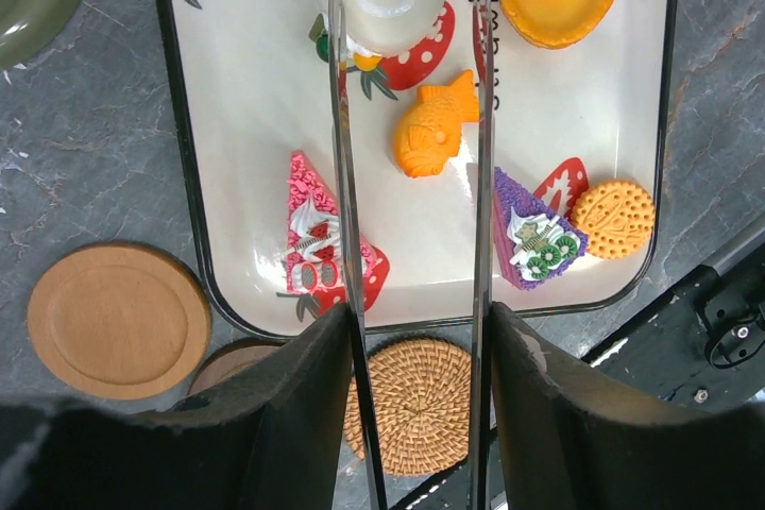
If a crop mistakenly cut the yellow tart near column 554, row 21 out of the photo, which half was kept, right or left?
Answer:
left
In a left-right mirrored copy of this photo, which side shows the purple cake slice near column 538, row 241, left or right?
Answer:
left
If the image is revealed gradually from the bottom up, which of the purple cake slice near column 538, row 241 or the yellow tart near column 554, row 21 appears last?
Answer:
the yellow tart
